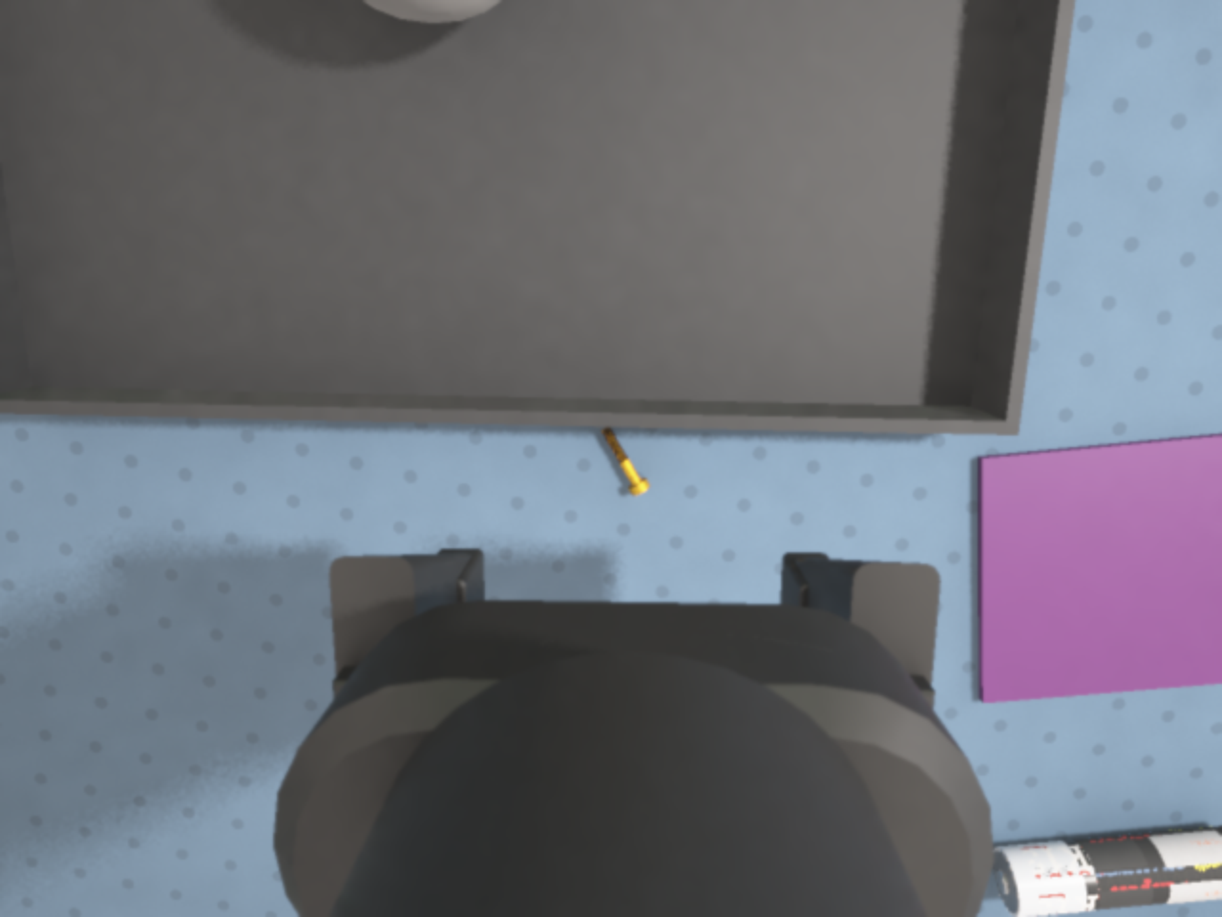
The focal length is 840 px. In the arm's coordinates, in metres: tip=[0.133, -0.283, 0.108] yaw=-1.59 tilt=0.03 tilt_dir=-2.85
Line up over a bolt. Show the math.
Bolt: at (625, 465)
Spot straight below the gripper: (630, 510)
Error right in the image ≈ -0.001 m
Error up in the image ≈ 0.014 m
Image right, in the arm's axes = (cos(yaw), sin(yaw)) = (cos(-1.59), sin(-1.59)) = (-0.019, -1.000)
Image up, in the arm's axes = (-sin(yaw), cos(yaw)) = (1.000, -0.019)
Move = error right · image right + error up · image up = -0.001 · (-0.019, -1.000) + 0.014 · (1.000, -0.019) = (0.014, 0.001) m
Goal = tip + move = (0.133, -0.283) + (0.014, 0.001) = (0.147, -0.282) m
Length of the move = √(0.014² + 0.001²) = 0.014 m
Lined up before the move (within 0.02 m)? 0.014 < 0.02, so yes
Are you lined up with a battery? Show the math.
Battery: at (1110, 872)
Spot straight below the gripper: (630, 510)
Error right in the image ≈ 0.135 m
Error up in the image ≈ -0.098 m
Image right, in the arm's axes = (cos(yaw), sin(yaw)) = (cos(-1.59), sin(-1.59)) = (-0.019, -1.000)
Image up, in the arm's axes = (-sin(yaw), cos(yaw)) = (1.000, -0.019)
Move = error right · image right + error up · image up = 0.135 · (-0.019, -1.000) + (-0.098) · (1.000, -0.019) = (-0.101, -0.133) m
Goal = tip + move = (0.133, -0.283) + (-0.101, -0.133) = (0.032, -0.416) m
Length of the move = √((-0.101)² + (-0.133)²) = 0.167 m
Lined up (within 0.02 m)? 0.167 ≥ 0.02, so no
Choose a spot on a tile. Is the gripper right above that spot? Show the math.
Tile: at (1100, 568)
Spot straight below the gripper: (630, 510)
Error right in the image ≈ 0.127 m
Error up in the image ≈ -0.014 m
Image right, in the arm's axes = (cos(yaw), sin(yaw)) = (cos(-1.59), sin(-1.59)) = (-0.019, -1.000)
Image up, in the arm's axes = (-sin(yaw), cos(yaw)) = (1.000, -0.019)
Move = error right · image right + error up · image up = 0.127 · (-0.019, -1.000) + (-0.014) · (1.000, -0.019) = (-0.016, -0.127) m
Goal = tip + move = (0.133, -0.283) + (-0.016, -0.127) = (0.117, -0.410) m
Length of the move = √((-0.016)² + (-0.127)²) = 0.128 m
Lined up (within 0.02 m)? 0.128 ≥ 0.02, so no
